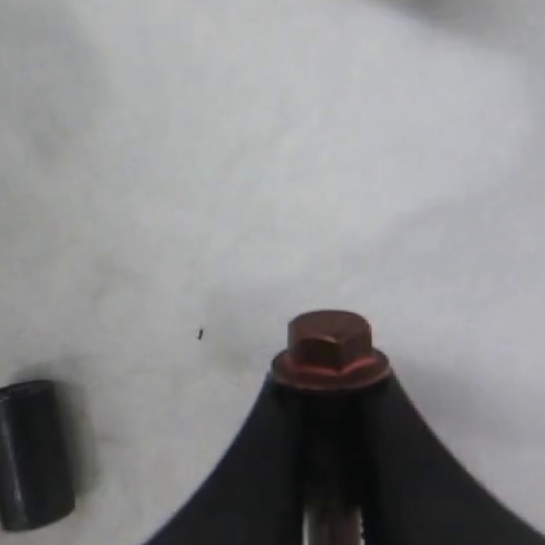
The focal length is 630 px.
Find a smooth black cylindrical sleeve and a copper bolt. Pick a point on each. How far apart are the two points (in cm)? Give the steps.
Smooth black cylindrical sleeve: pixel (18, 413), depth ≈ 14.3 cm
Copper bolt: pixel (329, 355), depth ≈ 9.9 cm
Gap in the image plane ≈ 7.3 cm
Depth gap = 14.3 - 9.9 = 4.4 cm
Straight-line distance = √(gap in the image plane² + depth gap²) = √(7.3² + 4.4²) = 8.5 cm
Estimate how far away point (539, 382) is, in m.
0.155
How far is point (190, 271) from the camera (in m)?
0.148
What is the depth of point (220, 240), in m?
0.147
